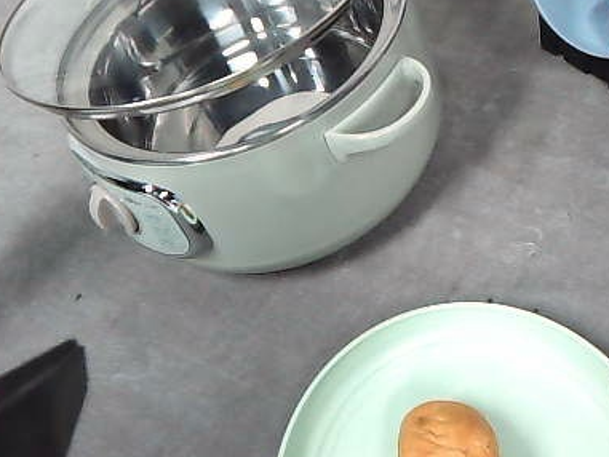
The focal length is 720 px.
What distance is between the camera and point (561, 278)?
43.7cm

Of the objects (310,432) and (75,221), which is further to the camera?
(75,221)

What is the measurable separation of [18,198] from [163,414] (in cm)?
26.8

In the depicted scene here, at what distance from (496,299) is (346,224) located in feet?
0.34

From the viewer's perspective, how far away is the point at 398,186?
0.46 meters

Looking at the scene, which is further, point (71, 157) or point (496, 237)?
point (71, 157)

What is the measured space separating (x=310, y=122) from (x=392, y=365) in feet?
0.49

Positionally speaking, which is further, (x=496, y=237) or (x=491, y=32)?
(x=491, y=32)

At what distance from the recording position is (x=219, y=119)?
0.55m

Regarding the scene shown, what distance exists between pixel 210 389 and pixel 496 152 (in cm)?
25.3

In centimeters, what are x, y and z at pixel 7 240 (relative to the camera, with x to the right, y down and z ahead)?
(-24.0, 0.9, 60.8)

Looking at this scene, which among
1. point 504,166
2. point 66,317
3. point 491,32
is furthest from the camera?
point 491,32

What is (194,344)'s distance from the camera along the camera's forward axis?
0.49 m

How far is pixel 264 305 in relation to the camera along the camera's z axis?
492mm

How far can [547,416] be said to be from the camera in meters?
0.39

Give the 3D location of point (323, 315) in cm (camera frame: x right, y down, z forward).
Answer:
(1.3, 5.7, 47.4)

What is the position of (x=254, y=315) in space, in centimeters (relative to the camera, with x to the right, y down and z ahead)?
(-3.3, 5.8, 49.0)

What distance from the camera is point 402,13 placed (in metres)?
0.42

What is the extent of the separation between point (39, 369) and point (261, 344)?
0.37 meters

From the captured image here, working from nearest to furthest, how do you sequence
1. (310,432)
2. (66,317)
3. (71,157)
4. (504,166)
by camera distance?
(310,432) < (504,166) < (66,317) < (71,157)

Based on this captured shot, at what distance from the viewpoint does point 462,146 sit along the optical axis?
0.52 meters

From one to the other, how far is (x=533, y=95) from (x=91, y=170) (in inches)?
12.47

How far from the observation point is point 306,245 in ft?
1.49
